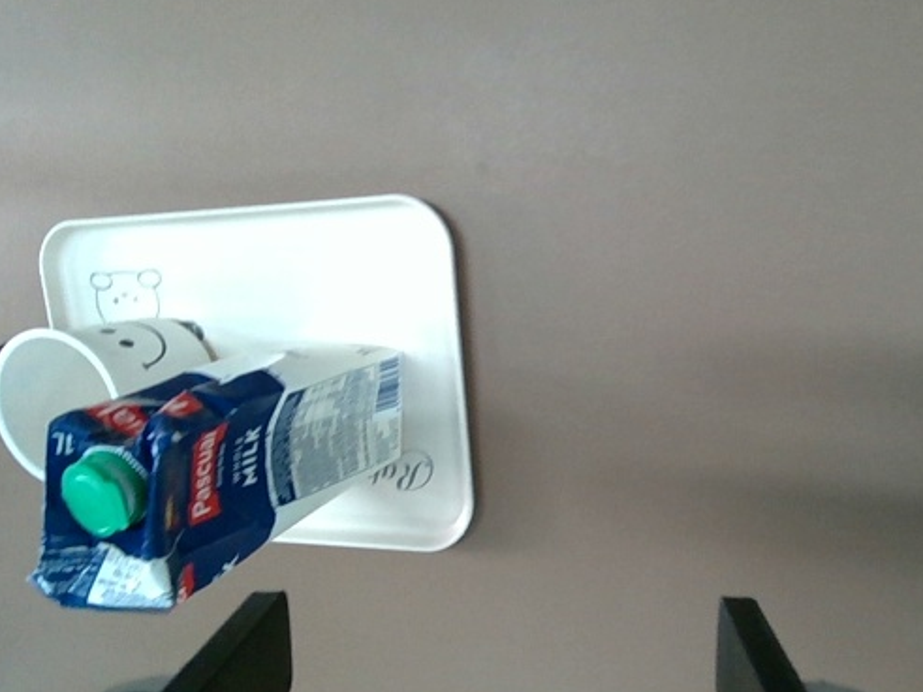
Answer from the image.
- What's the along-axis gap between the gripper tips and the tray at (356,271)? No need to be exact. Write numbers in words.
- Twelve inches.
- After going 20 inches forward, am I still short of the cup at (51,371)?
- No.
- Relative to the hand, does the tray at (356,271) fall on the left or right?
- Left.
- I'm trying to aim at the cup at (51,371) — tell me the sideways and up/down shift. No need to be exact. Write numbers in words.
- Left twelve inches, up one inch.
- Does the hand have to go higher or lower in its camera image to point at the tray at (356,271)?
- Up.
